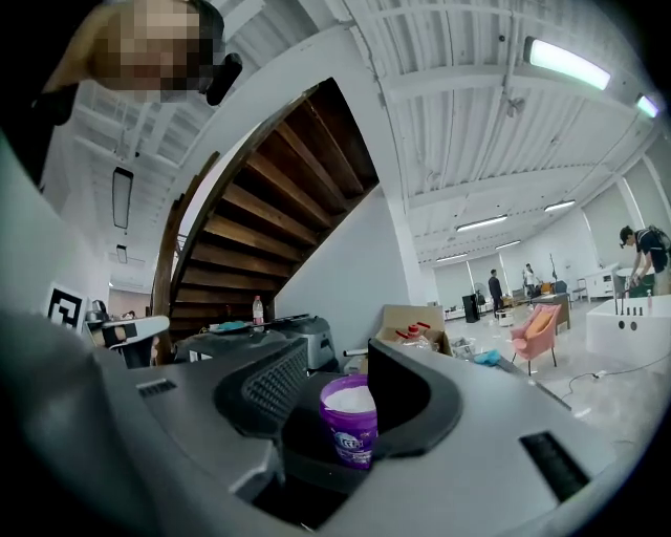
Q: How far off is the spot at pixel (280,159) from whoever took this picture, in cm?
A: The distance between the lens and the spot at pixel (280,159) is 98.8 cm.
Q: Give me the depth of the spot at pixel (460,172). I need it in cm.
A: Seen from the camera, the spot at pixel (460,172) lies at a depth of 159.9 cm.
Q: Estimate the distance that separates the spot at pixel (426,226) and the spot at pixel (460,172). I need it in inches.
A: distance from the spot at pixel (426,226) to the spot at pixel (460,172) is roughly 59.5 in
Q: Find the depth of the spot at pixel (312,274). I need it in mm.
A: The distance from the camera to the spot at pixel (312,274) is 1862 mm.
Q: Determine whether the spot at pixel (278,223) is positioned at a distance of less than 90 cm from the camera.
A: No
